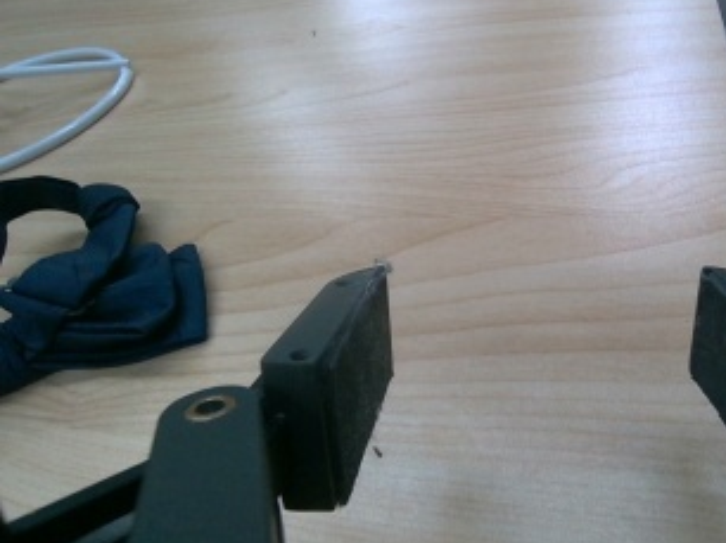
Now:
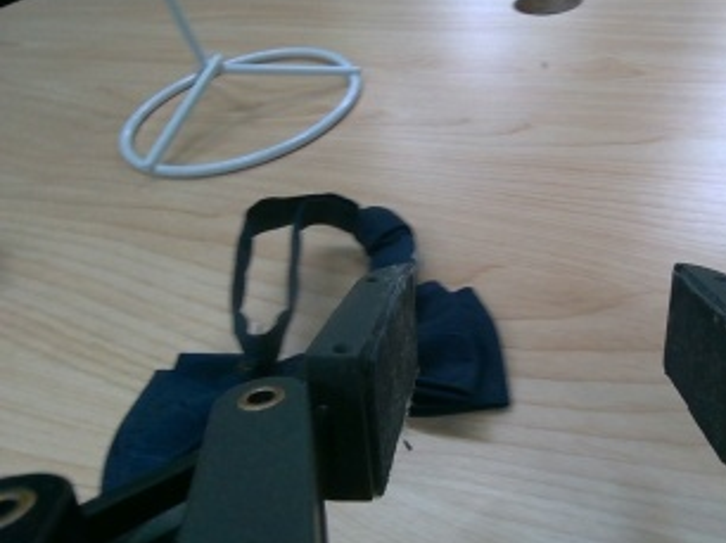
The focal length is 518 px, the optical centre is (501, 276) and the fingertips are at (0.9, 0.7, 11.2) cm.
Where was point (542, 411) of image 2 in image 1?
[236, 339]
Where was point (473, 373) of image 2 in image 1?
[164, 315]
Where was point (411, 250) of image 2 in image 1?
[136, 220]
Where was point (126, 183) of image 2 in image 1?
out of view
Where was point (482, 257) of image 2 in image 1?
[214, 216]
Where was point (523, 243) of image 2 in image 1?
[254, 197]
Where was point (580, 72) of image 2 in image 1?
[347, 34]
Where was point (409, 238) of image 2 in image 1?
[131, 209]
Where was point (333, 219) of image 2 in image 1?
[59, 203]
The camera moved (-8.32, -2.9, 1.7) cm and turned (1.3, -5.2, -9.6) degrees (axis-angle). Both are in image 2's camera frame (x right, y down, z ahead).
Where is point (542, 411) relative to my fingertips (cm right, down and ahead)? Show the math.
Same point in image 1: (236, 339)
Lens distortion: small
Corrected for the turn = (236, 339) rotated by (-1.3, 5.2, 9.6) degrees = (285, 309)
Parallax in x = 285 - 542 = -257 px
Pixels from centre = 285 - 501 = -216 px
Depth = (focal length * move right - pixels from centre * move ahead) / parallax = (518 * (-8.32) - (-216) * 1.7) / (-257) = (-4309.76 - (-367.2)) / (-257) = -3942.56 / (-257) = 15.3 cm
Right of the camera = (x - centre x) * depth / focal length = (542 - 501) * 15.3 / 518 = 1.2 cm
Down from the camera = (y - centre y) * depth / focal length = (411 - 276) * 15.3 / 518 = 4.0 cm
From the fingertips = (right, down, depth) - fingertips = (1.2, 4.0, 15.3) - (0.9, 0.7, 11.2) = (0.3, 3.3, 4.1) cm
If I closed now, would that point be between the fingertips? no
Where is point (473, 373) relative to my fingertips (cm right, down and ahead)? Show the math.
Same point in image 1: (164, 315)
Lens distortion: small
Corrected for the turn = (164, 315) rotated by (-1.3, 5.2, 9.6) degrees = (224, 274)
Parallax in x = 224 - 473 = -249 px
Pixels from centre = 224 - 501 = -277 px
Depth = (focal length * move right - pixels from centre * move ahead) / parallax = (518 * (-8.32) - (-277) * 1.7) / (-249) = (-4309.76 - (-470.9)) / (-249) = -3838.86 / (-249) = 15.4 cm
Right of the camera = (x - centre x) * depth / focal length = (473 - 501) * 15.4 / 518 = -0.8 cm
Down from the camera = (y - centre y) * depth / focal length = (373 - 276) * 15.4 / 518 = 2.9 cm
From the fingertips = (right, down, depth) - fingertips = (-0.8, 2.9, 15.4) - (0.9, 0.7, 11.2) = (-1.7, 2.2, 4.2) cm
If I closed now, would that point be between the fingertips? no
